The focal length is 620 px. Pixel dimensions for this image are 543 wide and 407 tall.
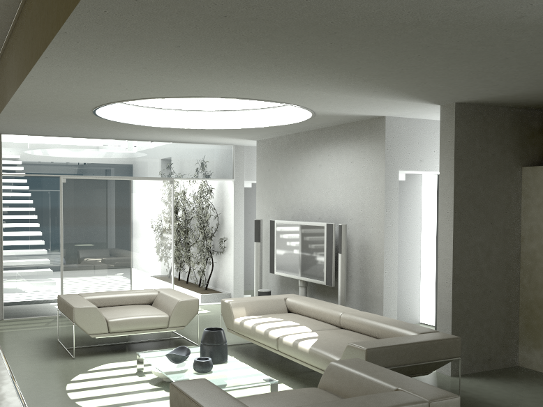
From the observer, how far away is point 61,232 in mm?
9110

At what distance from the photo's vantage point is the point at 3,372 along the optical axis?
6.04 m

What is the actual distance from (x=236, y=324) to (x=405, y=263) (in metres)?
2.16

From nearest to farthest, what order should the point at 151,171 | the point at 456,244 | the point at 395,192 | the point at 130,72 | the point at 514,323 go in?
1. the point at 130,72
2. the point at 456,244
3. the point at 514,323
4. the point at 395,192
5. the point at 151,171

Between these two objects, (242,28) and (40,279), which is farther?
(40,279)

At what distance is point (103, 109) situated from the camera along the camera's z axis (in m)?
7.13

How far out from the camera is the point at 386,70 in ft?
15.3

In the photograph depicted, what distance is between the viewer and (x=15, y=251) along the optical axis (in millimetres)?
8859

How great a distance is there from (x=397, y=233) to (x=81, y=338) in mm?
4091

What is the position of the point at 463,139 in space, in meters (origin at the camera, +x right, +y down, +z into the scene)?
(1.89, -0.63, 6.22)

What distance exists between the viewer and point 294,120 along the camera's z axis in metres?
7.62

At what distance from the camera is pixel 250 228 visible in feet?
35.9

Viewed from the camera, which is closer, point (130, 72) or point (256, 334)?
point (130, 72)

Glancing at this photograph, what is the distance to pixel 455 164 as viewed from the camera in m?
6.17

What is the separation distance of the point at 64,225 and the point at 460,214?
19.0 ft

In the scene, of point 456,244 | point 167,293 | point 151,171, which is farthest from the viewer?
point 151,171

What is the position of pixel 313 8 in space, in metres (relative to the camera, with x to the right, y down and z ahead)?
(0.21, -0.99, 3.18)

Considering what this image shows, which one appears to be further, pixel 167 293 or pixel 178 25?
pixel 167 293

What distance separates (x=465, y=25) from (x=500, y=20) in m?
0.18

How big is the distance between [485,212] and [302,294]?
2799 mm

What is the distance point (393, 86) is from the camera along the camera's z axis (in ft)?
17.4

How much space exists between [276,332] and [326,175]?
103 inches

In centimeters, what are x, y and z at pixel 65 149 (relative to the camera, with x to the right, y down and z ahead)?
(-309, -81, 921)
